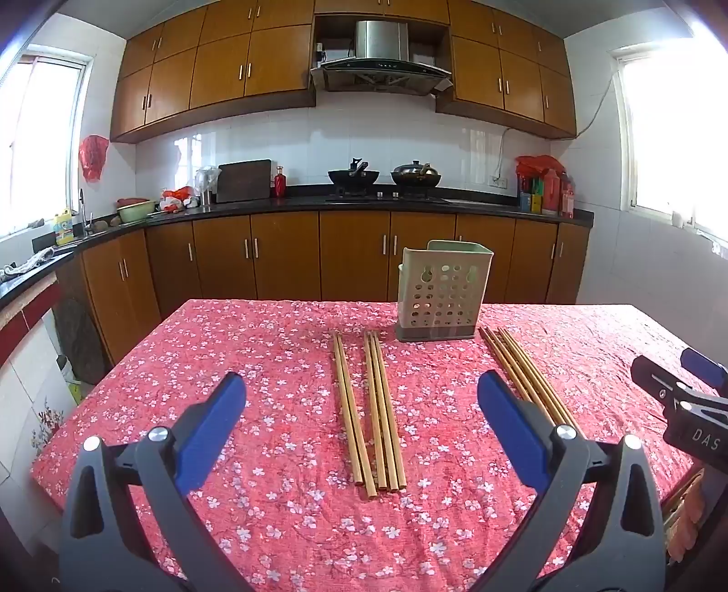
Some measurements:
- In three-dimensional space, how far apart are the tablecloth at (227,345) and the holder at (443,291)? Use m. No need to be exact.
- Straight line: 0.3 m.
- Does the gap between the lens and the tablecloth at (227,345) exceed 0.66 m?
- Nope.
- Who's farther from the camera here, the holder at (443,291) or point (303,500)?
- The holder at (443,291) is more distant.
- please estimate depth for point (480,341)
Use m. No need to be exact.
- It's 0.4 m away.
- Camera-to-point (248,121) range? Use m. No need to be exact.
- The depth is 1.6 m.
